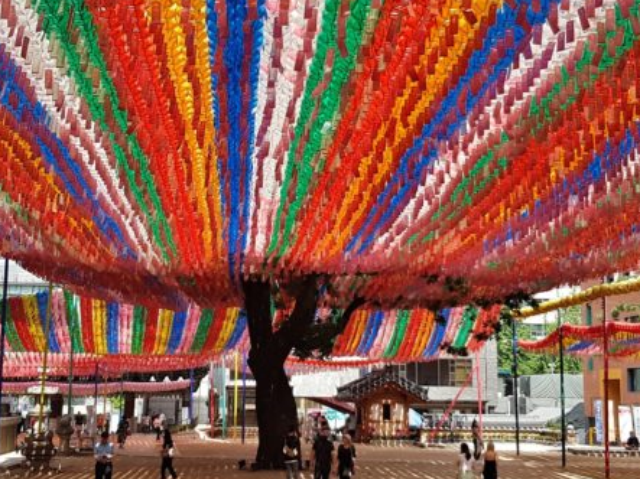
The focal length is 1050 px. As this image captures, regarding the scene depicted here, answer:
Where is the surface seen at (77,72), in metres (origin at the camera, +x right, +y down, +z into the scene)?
(-1.88, -1.30, 8.13)

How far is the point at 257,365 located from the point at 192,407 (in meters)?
31.2

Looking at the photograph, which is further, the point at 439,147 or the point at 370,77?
the point at 439,147

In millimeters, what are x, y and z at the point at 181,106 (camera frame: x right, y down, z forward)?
(-1198, -1163, 9074)

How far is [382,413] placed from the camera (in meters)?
44.3

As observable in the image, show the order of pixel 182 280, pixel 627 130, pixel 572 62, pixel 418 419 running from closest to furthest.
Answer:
pixel 572 62
pixel 627 130
pixel 182 280
pixel 418 419

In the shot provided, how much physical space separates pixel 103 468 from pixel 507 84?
10.3 m

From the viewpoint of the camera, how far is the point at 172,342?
3412 cm

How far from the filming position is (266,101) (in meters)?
9.32

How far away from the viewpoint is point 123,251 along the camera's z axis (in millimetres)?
16613

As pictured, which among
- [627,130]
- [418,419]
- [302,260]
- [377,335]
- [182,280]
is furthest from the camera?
[418,419]

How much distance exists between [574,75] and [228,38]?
2.75m

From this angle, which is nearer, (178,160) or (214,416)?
(178,160)

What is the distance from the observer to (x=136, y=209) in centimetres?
1344

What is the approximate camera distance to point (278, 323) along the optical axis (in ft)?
81.3

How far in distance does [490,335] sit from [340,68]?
23.2 m

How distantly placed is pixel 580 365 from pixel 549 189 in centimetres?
4404

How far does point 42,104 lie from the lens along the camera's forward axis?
29.9 feet

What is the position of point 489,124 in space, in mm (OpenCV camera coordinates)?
(1572, -1069, 9618)

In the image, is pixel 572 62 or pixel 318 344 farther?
pixel 318 344

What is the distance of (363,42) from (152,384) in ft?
145

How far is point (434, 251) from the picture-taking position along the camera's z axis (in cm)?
1626

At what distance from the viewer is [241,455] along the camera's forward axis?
2959cm
